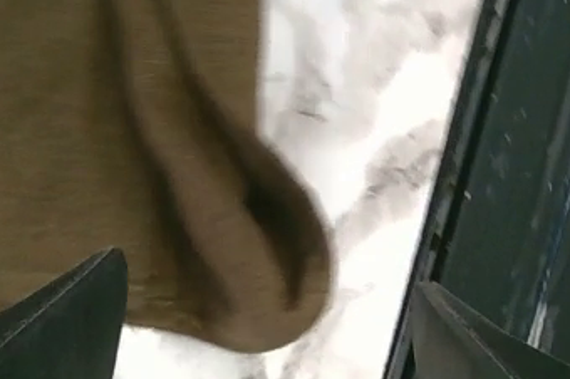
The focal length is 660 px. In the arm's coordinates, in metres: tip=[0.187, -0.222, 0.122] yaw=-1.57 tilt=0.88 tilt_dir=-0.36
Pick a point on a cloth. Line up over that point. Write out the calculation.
Cloth: pixel (99, 128)
Spot straight below the gripper: (192, 262)
Offset right in the image ≈ -0.025 m
Offset up in the image ≈ 0.043 m
Image right, in the arm's axes = (cos(yaw), sin(yaw)) = (cos(-1.57), sin(-1.57)) = (0.001, -1.000)
Image up, in the arm's axes = (-sin(yaw), cos(yaw)) = (1.000, 0.001)
Move = offset right × image right + offset up × image up = -0.025 × (0.001, -1.000) + 0.043 × (1.000, 0.001) = (0.043, 0.025) m
Target = tip + move = (0.187, -0.222) + (0.043, 0.025) = (0.230, -0.197) m
Distance to move = √(0.043² + 0.025²) = 0.050 m
Lined up to begin with (within 0.02 m)? 0.050 ≥ 0.02, so no
